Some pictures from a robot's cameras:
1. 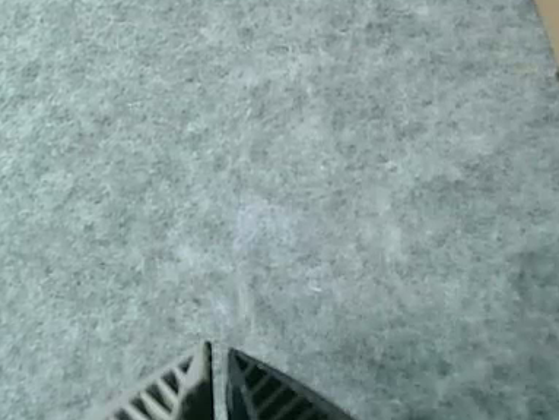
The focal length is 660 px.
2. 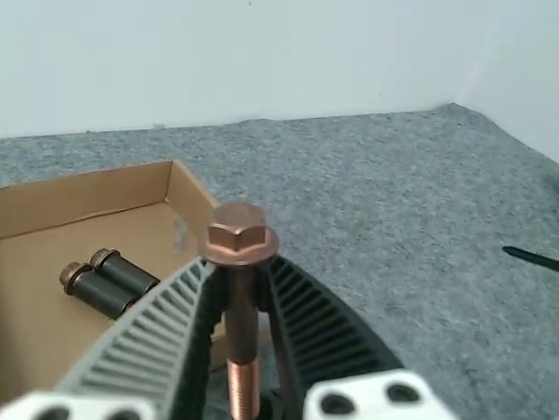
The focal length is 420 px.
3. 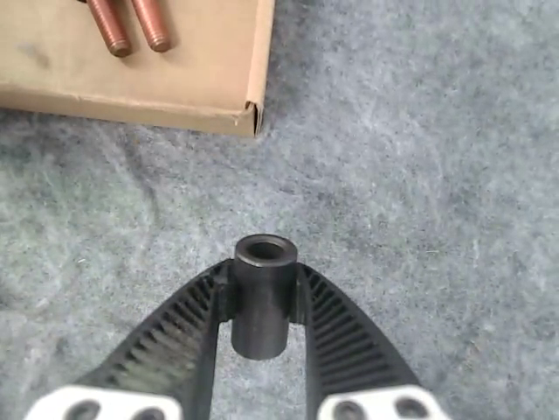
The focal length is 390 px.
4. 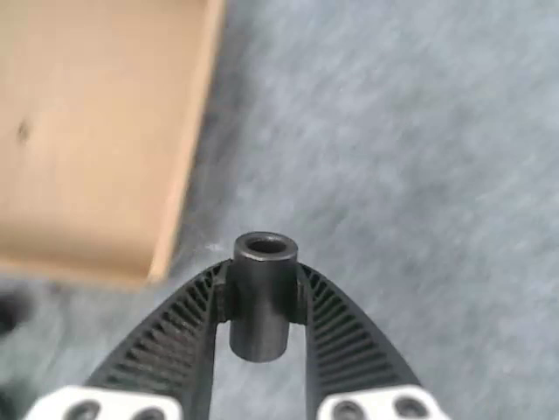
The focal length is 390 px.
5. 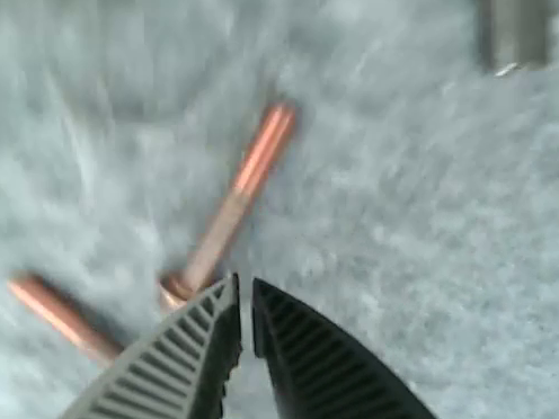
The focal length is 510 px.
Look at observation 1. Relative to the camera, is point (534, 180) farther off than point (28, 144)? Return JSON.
{"estimate": false}
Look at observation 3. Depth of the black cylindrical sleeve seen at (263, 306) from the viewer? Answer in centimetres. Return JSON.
{"estimate_cm": 12.0}
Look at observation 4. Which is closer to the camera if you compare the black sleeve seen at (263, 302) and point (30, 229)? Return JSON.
{"estimate": "black sleeve seen at (263, 302)"}
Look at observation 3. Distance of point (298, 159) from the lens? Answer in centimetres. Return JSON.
{"estimate_cm": 17.4}
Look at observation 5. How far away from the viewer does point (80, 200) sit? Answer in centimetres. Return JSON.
{"estimate_cm": 16.0}
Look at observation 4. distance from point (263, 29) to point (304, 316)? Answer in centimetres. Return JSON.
{"estimate_cm": 17.6}
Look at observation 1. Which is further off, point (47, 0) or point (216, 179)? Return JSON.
{"estimate": "point (47, 0)"}
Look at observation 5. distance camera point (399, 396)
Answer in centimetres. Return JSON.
{"estimate_cm": 8.7}
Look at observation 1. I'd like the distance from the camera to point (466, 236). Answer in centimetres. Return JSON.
{"estimate_cm": 17.0}
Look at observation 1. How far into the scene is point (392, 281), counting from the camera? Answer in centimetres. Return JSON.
{"estimate_cm": 16.8}
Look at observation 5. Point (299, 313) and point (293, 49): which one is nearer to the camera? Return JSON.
{"estimate": "point (299, 313)"}
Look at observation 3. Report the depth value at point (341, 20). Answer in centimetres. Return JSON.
{"estimate_cm": 18.4}
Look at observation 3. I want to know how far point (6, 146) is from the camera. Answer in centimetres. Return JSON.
{"estimate_cm": 17.0}
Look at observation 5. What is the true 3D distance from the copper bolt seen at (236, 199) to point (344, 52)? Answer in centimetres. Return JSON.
{"estimate_cm": 5.3}
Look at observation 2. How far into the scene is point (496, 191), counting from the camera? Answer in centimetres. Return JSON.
{"estimate_cm": 53.6}
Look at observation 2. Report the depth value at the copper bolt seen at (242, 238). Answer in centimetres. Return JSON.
{"estimate_cm": 10.7}
